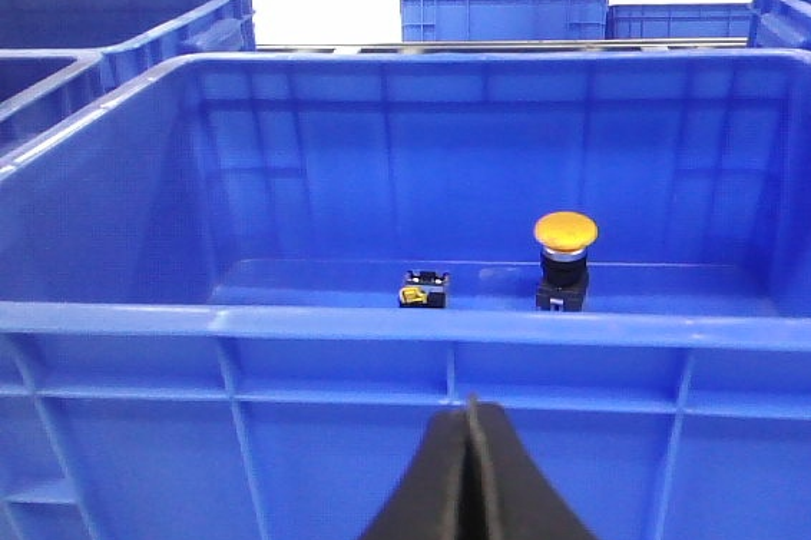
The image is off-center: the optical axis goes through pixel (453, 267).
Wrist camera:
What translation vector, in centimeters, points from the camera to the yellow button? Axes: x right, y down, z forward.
(6.8, -2.1, 43.4)
